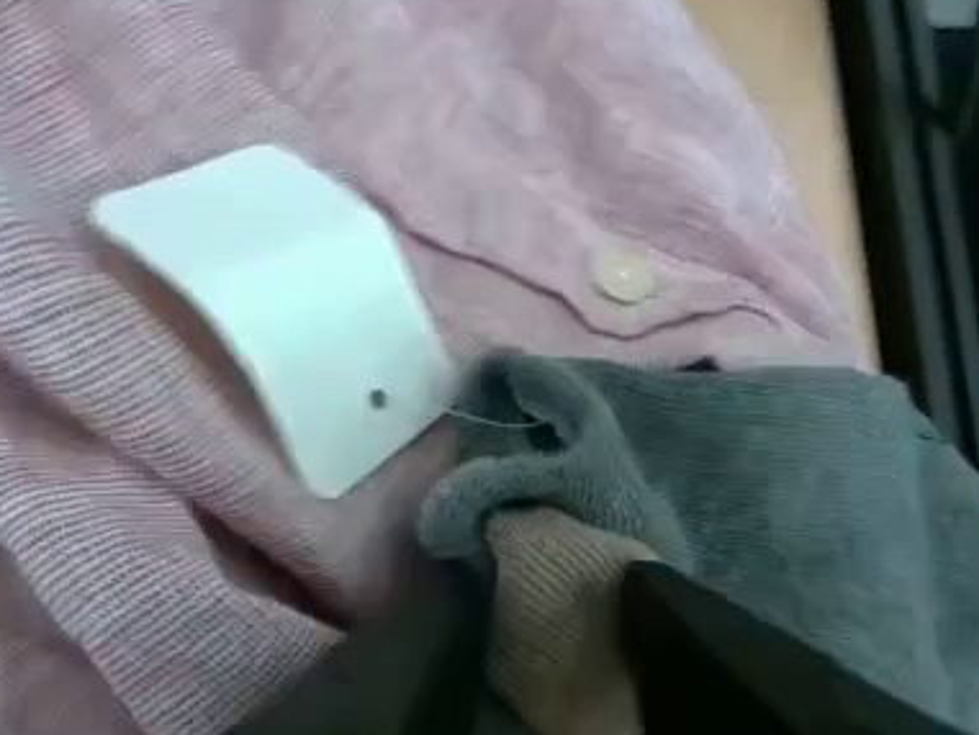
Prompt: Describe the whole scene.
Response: A pink garment with a striped, crinkled texture and a pale button lies bunched up. A blank white tag rests on it, tied by a thin string to a grey-teal piece of fabric with a tan ribbed part. Dark, blurry gripper fingers reach in from the bottom, and a dark object stands at the right edge.

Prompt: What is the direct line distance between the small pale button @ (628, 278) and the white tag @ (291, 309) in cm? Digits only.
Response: 7.0

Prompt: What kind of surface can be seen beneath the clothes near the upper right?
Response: A light tan surface

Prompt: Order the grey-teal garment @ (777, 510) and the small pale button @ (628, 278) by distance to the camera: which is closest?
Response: grey-teal garment

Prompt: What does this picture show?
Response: It shows a close view of pink and grey-teal clothing with a blank white tag, with dark gripper fingers at the bottom.

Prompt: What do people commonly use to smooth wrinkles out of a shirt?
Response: An iron

